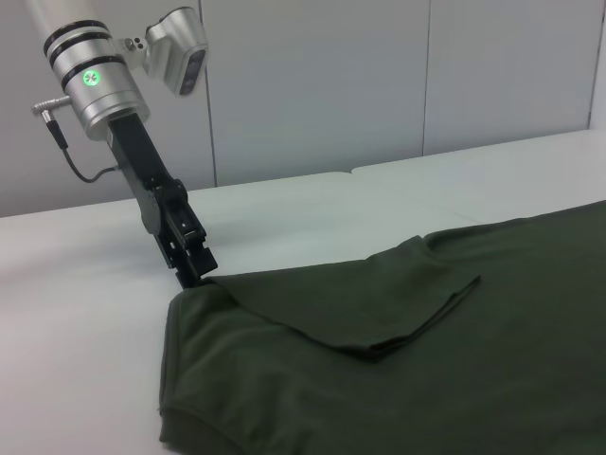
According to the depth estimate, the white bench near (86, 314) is 49.6 centimeters from the camera.
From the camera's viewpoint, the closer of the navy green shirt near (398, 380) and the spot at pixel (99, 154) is the navy green shirt near (398, 380).
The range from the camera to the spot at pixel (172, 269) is 58.3 centimeters.
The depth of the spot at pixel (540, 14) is 105.7 centimeters.
